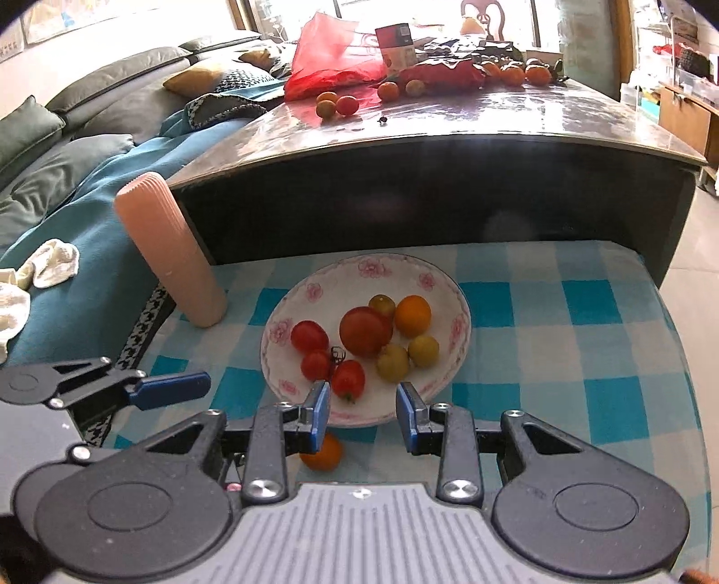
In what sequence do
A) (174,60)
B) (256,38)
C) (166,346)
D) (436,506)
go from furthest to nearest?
(256,38), (174,60), (166,346), (436,506)

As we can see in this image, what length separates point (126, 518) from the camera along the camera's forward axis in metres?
0.039

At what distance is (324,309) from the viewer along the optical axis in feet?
1.066

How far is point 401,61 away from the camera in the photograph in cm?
47.8

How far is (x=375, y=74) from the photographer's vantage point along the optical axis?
22.61 inches

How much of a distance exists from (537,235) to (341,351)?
0.236m

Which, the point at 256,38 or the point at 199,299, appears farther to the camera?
the point at 256,38

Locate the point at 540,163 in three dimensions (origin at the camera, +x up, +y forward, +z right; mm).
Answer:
(134, 249, 161)

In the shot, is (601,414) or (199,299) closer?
(601,414)

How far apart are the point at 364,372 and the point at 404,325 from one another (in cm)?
5.1

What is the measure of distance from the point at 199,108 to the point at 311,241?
496mm

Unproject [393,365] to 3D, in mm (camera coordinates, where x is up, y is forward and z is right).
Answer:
(-39, 248, 24)

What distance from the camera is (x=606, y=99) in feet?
1.072

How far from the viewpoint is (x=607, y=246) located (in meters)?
0.289

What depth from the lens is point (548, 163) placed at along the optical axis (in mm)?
246

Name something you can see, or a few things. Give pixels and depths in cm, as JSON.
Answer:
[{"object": "floral plate", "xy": [288, 310], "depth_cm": 31.3}, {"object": "larger tomato", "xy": [365, 331], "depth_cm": 25.9}, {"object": "red bag", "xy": [333, 63], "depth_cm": 55.5}, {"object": "dark tabletop", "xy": [494, 121], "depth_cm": 25.6}, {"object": "orange fruit", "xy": [412, 316], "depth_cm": 26.9}]

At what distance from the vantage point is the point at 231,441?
0.085m

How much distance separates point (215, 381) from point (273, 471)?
276 millimetres
